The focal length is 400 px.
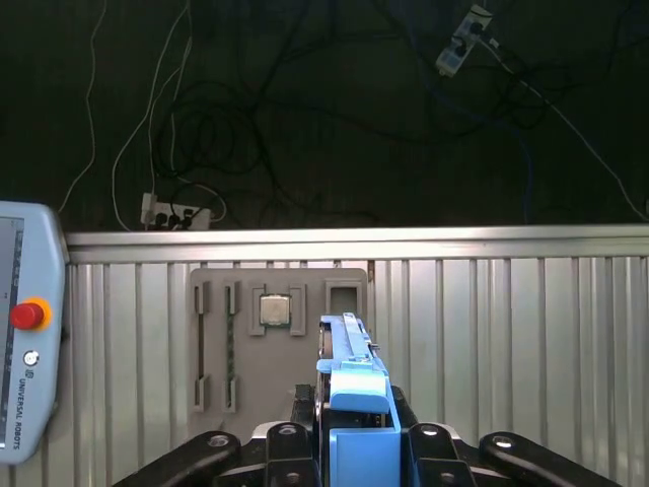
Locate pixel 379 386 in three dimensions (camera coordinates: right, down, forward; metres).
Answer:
(0.017, 0.043, 0.125)

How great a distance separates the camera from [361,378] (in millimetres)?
129

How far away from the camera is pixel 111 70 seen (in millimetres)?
1335

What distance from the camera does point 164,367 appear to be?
480 millimetres

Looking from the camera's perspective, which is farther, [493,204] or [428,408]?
[493,204]

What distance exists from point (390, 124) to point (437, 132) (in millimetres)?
155

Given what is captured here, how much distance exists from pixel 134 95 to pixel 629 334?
1.46m

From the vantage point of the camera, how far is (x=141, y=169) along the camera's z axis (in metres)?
1.33

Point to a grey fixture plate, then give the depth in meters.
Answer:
(244, 397), 0.467 meters

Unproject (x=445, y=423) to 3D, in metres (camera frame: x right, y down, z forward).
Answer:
(0.143, 0.207, 0.472)

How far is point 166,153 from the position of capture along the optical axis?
1.33m

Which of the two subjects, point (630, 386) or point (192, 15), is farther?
point (192, 15)

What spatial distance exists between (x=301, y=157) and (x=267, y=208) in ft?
0.66

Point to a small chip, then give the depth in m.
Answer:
(275,307), 0.456 m

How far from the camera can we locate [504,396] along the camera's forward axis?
47.1cm

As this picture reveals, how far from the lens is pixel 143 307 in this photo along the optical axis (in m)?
0.48

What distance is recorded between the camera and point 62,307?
17.91 inches

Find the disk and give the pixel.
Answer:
[323,350]

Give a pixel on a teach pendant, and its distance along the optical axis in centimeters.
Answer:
[25, 346], 44.7 centimeters

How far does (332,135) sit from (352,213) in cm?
26.4
